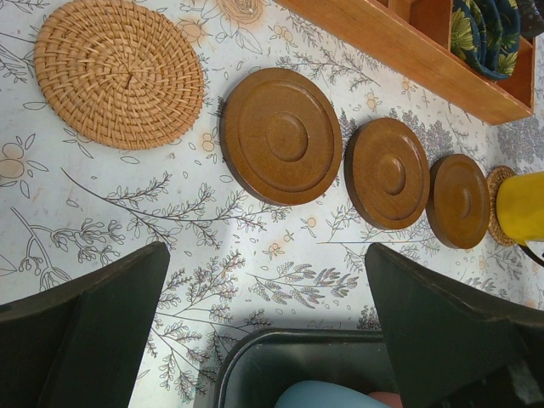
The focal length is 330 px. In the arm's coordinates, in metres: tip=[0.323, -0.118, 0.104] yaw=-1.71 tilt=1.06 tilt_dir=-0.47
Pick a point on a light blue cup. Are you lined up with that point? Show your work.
Light blue cup: pixel (307, 394)
Spot straight below the gripper: (199, 246)
Offset right in the image ≈ 0.072 m
Offset up in the image ≈ -0.105 m
Image right, in the arm's axes = (cos(yaw), sin(yaw)) = (cos(-1.71), sin(-1.71)) = (-0.139, -0.990)
Image up, in the arm's axes = (-sin(yaw), cos(yaw)) = (0.990, -0.139)
Move = offset right × image right + offset up × image up = 0.072 × (-0.139, -0.990) + (-0.105) × (0.990, -0.139) = (-0.114, -0.057) m
New position = tip + move = (0.323, -0.118) + (-0.114, -0.057) = (0.209, -0.175) m
Distance to move = √((-0.114)² + (-0.057)²) = 0.127 m
Lined up (within 0.02 m)? 0.127 ≥ 0.02, so no
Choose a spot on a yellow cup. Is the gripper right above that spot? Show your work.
Yellow cup: pixel (520, 197)
Spot straight below the gripper: (199, 246)
Offset right in the image ≈ 0.367 m
Offset up in the image ≈ 0.055 m
Image right, in the arm's axes = (cos(yaw), sin(yaw)) = (cos(-1.71), sin(-1.71)) = (-0.139, -0.990)
Image up, in the arm's axes = (-sin(yaw), cos(yaw)) = (0.990, -0.139)
Move = offset right × image right + offset up × image up = 0.367 × (-0.139, -0.990) + 0.055 × (0.990, -0.139) = (0.003, -0.371) m
New position = tip + move = (0.323, -0.118) + (0.003, -0.371) = (0.326, -0.489) m
Distance to move = √(0.003² + (-0.371)²) = 0.371 m
Lined up (within 0.02 m)? 0.371 ≥ 0.02, so no
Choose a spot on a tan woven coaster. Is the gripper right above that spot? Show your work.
Tan woven coaster: pixel (120, 72)
Spot straight below the gripper: (199, 246)
Offset right in the image ≈ -0.057 m
Offset up in the image ≈ 0.108 m
Image right, in the arm's axes = (cos(yaw), sin(yaw)) = (cos(-1.71), sin(-1.71)) = (-0.139, -0.990)
Image up, in the arm's axes = (-sin(yaw), cos(yaw)) = (0.990, -0.139)
Move = offset right × image right + offset up × image up = -0.057 × (-0.139, -0.990) + 0.108 × (0.990, -0.139) = (0.115, 0.041) m
New position = tip + move = (0.323, -0.118) + (0.115, 0.041) = (0.438, -0.077) m
Distance to move = √(0.115² + 0.041²) = 0.122 m
Lined up (within 0.02 m)? 0.122 ≥ 0.02, so no
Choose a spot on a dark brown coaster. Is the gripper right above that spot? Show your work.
Dark brown coaster: pixel (280, 127)
Spot straight below the gripper: (199, 246)
Offset right in the image ≈ 0.062 m
Offset up in the image ≈ 0.095 m
Image right, in the arm's axes = (cos(yaw), sin(yaw)) = (cos(-1.71), sin(-1.71)) = (-0.139, -0.990)
Image up, in the arm's axes = (-sin(yaw), cos(yaw)) = (0.990, -0.139)
Move = offset right × image right + offset up × image up = 0.062 × (-0.139, -0.990) + 0.095 × (0.990, -0.139) = (0.085, -0.075) m
New position = tip + move = (0.323, -0.118) + (0.085, -0.075) = (0.408, -0.193) m
Distance to move = √(0.085² + (-0.075)²) = 0.113 m
Lined up (within 0.02 m)? 0.113 ≥ 0.02, so no
